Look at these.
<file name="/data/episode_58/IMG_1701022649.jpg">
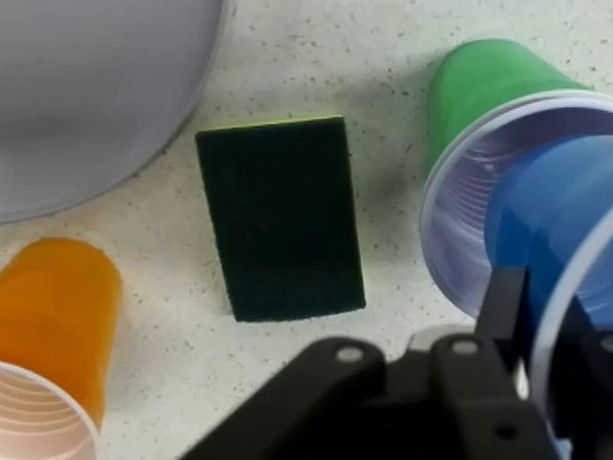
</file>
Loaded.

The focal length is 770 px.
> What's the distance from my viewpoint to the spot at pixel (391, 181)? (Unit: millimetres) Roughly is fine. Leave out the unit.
390
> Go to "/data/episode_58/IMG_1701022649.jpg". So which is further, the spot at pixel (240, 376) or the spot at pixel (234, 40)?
spot at pixel (240, 376)
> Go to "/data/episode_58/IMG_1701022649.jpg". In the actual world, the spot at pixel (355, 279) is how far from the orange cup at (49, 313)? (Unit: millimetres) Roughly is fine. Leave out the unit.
146
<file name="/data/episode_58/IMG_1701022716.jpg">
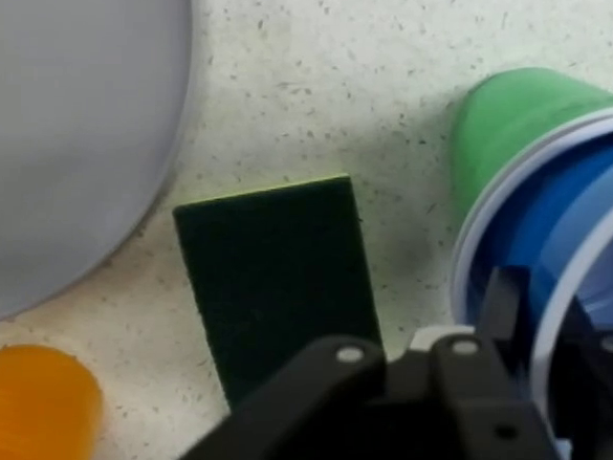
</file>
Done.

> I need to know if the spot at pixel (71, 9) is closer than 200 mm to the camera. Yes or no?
no
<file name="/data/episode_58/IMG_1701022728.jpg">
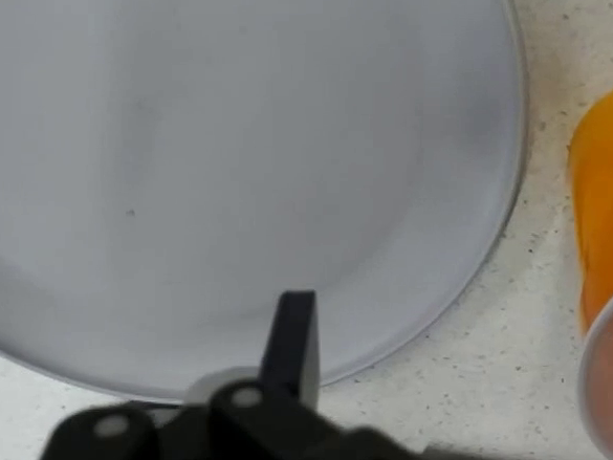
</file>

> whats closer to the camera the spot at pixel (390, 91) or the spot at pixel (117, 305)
spot at pixel (390, 91)
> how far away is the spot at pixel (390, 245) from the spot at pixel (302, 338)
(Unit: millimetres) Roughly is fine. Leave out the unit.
174
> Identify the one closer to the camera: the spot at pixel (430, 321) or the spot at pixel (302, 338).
spot at pixel (302, 338)
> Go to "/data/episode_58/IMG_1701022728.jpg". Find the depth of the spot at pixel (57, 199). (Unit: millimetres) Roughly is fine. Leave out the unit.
311
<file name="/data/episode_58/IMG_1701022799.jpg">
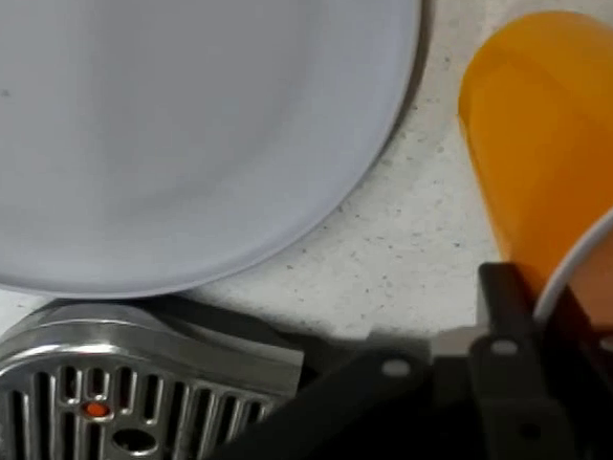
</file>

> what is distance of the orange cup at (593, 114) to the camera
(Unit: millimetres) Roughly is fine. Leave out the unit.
155
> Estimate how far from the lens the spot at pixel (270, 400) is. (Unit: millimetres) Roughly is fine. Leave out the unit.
312
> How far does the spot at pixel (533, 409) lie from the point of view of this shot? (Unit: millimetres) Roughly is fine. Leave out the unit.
100
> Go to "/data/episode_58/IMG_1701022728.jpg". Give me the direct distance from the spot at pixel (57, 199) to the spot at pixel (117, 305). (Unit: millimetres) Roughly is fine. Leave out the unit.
51
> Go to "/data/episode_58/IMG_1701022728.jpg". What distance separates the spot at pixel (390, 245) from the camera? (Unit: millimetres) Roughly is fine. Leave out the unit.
306
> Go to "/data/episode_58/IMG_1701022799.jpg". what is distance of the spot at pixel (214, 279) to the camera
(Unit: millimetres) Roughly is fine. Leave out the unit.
315
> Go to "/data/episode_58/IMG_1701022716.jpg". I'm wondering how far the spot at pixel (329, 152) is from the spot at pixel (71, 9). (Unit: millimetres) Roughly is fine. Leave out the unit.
106
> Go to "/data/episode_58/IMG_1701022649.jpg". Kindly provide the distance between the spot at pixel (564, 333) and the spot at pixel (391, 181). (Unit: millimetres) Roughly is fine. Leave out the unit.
262
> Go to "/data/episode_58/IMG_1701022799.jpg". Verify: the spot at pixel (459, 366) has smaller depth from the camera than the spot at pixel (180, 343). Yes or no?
yes
